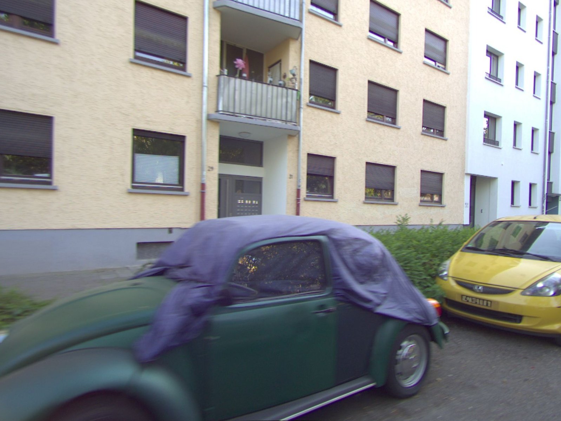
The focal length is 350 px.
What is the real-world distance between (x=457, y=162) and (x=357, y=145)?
6.49 metres

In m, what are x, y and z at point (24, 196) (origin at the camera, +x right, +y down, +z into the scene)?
(-4.86, -0.25, 6.60)

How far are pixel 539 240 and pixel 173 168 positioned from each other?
778 centimetres

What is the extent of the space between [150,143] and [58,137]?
15.9 ft

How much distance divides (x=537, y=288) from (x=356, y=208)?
7711 mm

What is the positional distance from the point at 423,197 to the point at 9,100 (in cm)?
1348

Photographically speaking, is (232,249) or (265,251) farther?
(265,251)

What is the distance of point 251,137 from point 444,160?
8.86 meters

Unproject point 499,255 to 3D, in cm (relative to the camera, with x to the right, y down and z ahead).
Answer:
(294, 58, 461)

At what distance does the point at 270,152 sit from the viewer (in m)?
10.6

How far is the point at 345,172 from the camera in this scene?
11.4 metres

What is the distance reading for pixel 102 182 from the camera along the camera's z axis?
7.36 meters

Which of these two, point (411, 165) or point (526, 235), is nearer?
point (526, 235)

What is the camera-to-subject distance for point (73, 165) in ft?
23.1

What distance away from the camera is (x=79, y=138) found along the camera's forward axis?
7.09m

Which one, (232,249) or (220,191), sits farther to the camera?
(220,191)

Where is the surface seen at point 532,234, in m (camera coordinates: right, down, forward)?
(4.65, 0.43, 6.32)

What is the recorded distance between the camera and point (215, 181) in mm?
8837

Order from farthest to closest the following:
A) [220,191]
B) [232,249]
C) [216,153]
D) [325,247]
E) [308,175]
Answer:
1. [308,175]
2. [220,191]
3. [216,153]
4. [325,247]
5. [232,249]

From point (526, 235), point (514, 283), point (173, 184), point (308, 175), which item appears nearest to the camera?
point (514, 283)

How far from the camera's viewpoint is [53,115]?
6.78 meters

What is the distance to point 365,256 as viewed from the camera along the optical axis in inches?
109

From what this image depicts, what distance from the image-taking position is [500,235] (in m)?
6.04
